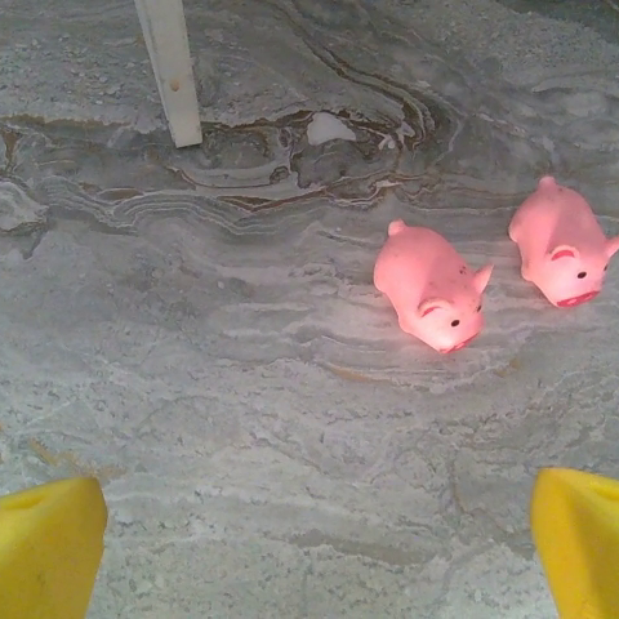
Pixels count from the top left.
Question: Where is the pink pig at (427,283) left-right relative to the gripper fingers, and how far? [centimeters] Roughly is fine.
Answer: right: 4cm

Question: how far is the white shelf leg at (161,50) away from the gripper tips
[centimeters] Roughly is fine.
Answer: approx. 15cm

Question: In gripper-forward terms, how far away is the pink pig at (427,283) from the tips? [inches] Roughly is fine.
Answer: approx. 4in

